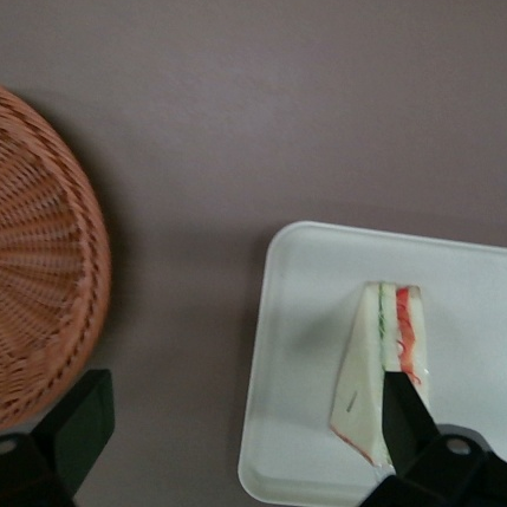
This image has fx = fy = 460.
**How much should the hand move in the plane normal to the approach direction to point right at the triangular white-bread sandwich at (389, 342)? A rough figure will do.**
0.10 meters right, then 0.07 meters down

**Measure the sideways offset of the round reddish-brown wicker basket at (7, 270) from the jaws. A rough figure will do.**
0.22 meters left

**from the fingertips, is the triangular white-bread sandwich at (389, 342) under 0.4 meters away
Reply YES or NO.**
YES

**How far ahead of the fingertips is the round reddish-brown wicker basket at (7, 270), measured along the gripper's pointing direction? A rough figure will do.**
around 0.22 meters

